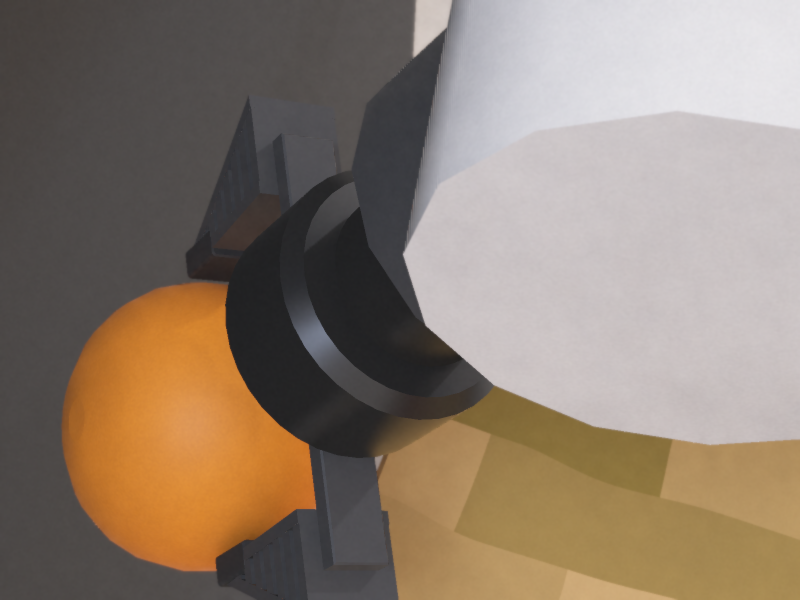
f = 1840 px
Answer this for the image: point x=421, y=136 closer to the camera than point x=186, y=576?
Yes

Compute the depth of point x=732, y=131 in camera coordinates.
27.4 centimeters

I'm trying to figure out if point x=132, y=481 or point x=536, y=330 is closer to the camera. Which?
Point x=536, y=330

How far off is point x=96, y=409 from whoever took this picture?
48.0 centimeters

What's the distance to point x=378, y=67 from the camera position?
107.9 centimeters

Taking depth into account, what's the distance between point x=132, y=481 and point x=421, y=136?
15.8 centimeters

